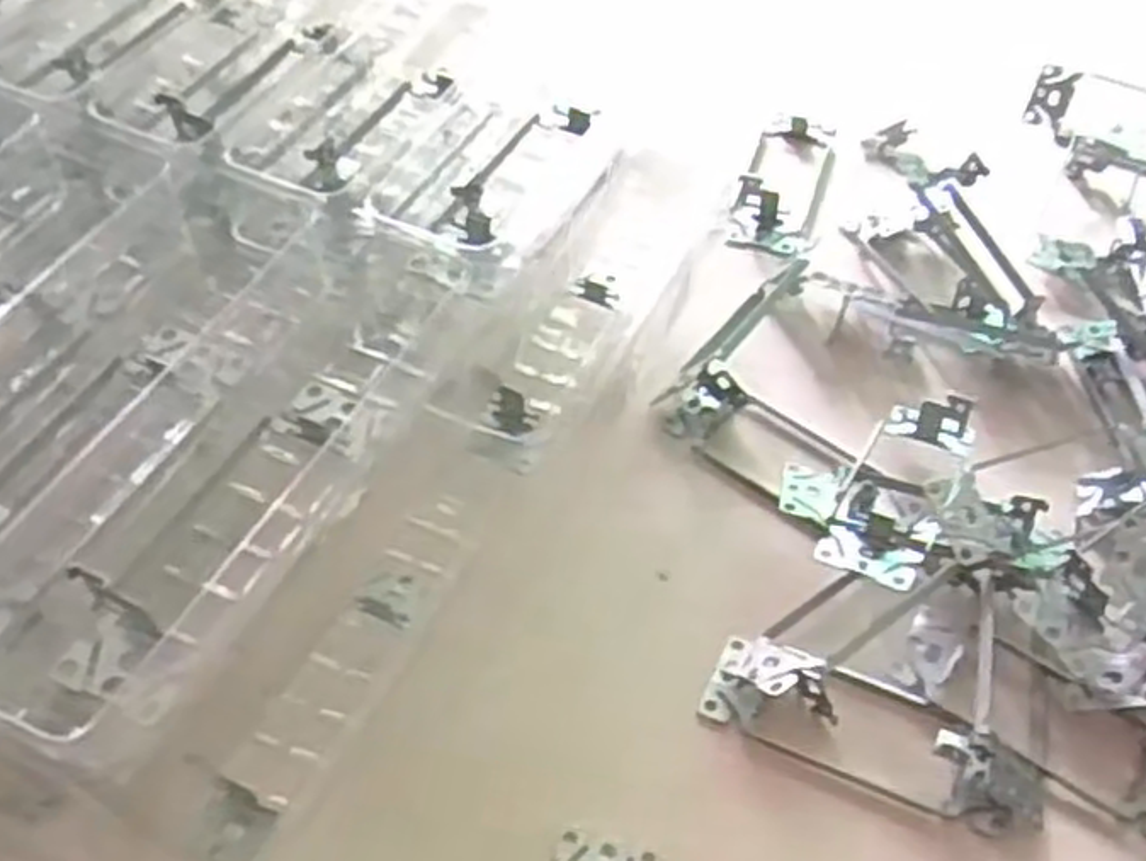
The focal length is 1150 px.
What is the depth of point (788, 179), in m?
0.54
